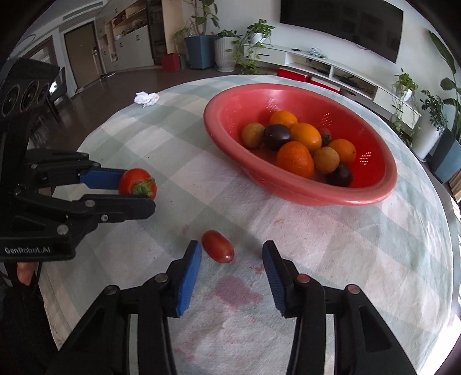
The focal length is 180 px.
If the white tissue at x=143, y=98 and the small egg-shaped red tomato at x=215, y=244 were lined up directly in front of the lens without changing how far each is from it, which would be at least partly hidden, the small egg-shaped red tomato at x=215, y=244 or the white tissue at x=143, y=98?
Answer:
the white tissue
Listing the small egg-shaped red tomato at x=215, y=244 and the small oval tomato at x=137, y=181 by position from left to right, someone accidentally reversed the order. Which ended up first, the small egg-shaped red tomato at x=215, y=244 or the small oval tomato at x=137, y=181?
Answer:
the small egg-shaped red tomato
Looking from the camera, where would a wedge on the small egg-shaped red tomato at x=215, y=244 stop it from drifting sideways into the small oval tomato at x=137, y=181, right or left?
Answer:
left
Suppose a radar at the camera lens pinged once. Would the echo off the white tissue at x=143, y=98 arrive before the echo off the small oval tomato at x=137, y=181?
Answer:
no
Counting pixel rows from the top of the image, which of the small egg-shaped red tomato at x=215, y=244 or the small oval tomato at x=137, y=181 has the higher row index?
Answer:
the small egg-shaped red tomato
